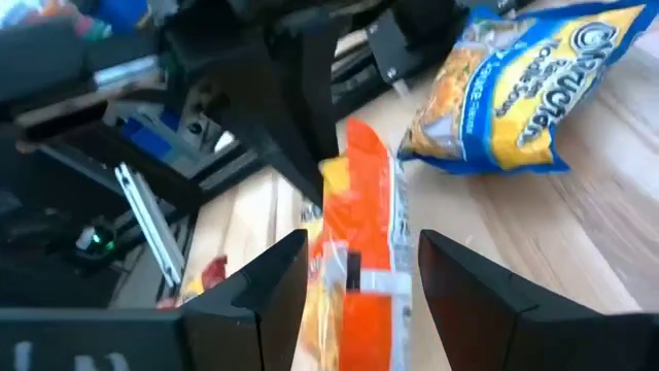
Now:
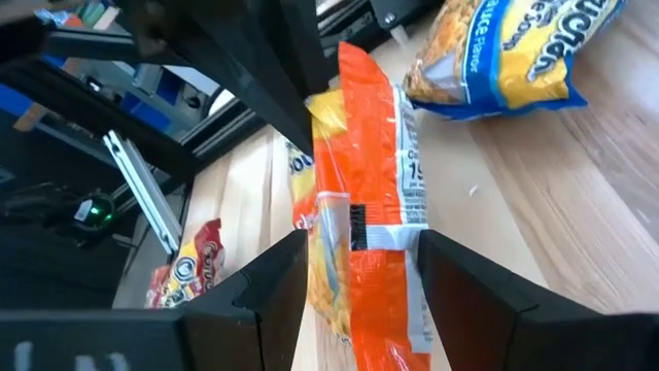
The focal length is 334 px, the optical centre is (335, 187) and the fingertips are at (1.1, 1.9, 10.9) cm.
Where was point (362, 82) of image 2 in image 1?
[365, 153]
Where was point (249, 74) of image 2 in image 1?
[274, 143]
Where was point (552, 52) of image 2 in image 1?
[538, 122]
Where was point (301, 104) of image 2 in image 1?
[314, 167]
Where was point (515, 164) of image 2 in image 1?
[507, 218]
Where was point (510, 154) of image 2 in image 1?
[503, 208]
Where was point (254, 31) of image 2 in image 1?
[278, 108]
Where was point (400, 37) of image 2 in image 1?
[401, 89]
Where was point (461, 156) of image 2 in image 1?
[459, 207]
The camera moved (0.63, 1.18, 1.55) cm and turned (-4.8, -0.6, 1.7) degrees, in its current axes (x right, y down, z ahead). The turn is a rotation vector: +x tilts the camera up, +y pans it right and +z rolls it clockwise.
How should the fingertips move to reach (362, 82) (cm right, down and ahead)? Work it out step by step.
Same point in image 1: (365, 153)
Lens distortion: small
With the camera's turn undone = (365, 153) rotated by (4.8, 0.6, -1.7) degrees = (367, 123)
Shift in y = 123 − 82 = 41 px
Pixels from centre = 123 − 187 = -64 px
Depth = (focal length × move down − pixels from centre × move ahead) ÷ shift = (334 × 1.18 − (-64) × 1.55) ÷ 41 = (394.12 − (-99.2)) ÷ 41 = 493.32 ÷ 41 = 12.0 cm
Right of the camera = (x − centre x) × depth ÷ focal length = (362 − 335) × 12.0 ÷ 334 = 1.0 cm
Down from the camera = (y − centre y) × depth ÷ focal length = (82 − 187) × 12.0 ÷ 334 = -3.8 cm
Offset = (right, down, depth) − fingertips = (1.0, -3.8, 12.0) − (1.1, 1.9, 10.9) = (-0.1, -5.7, 1.1) cm
If I closed now, would that point be between the fingertips? no
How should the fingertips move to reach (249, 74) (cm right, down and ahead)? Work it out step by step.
Same point in image 1: (274, 143)
Lens distortion: small
With the camera's turn undone = (274, 143) rotated by (4.8, 0.6, -1.7) degrees = (275, 116)
Shift in y = 116 − 74 = 42 px
Pixels from centre = 116 − 187 = -71 px
Depth = (focal length × move down − pixels from centre × move ahead) ÷ shift = (334 × 1.18 − (-71) × 1.55) ÷ 42 = (394.12 − (-110.05)) ÷ 42 = 504.17 ÷ 42 = 12.0 cm
Right of the camera = (x − centre x) × depth ÷ focal length = (249 − 335) × 12.0 ÷ 334 = -3.1 cm
Down from the camera = (y − centre y) × depth ÷ focal length = (74 − 187) × 12.0 ÷ 334 = -4.1 cm
Offset = (right, down, depth) − fingertips = (-3.1, -4.1, 12.0) − (1.1, 1.9, 10.9) = (-4.2, -6.0, 1.1) cm
If I closed now, would that point be between the fingertips? no
